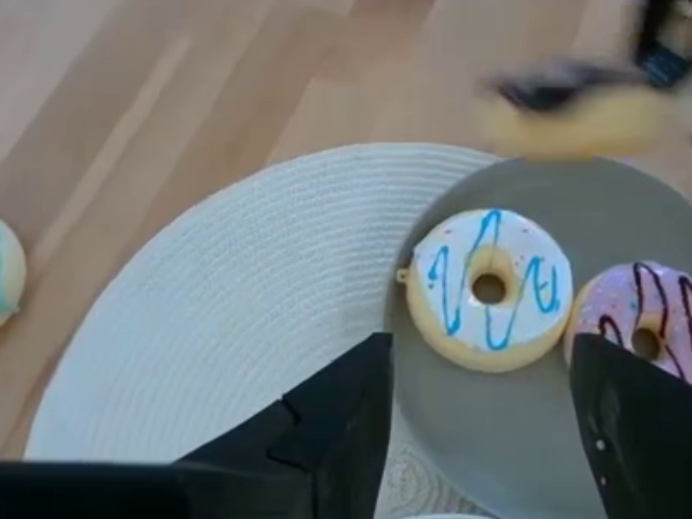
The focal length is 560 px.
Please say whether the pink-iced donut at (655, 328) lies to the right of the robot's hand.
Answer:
Yes
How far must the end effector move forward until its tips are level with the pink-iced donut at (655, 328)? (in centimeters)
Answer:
15.4 centimeters more.
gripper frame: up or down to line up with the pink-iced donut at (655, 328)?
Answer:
The gripper should go down.
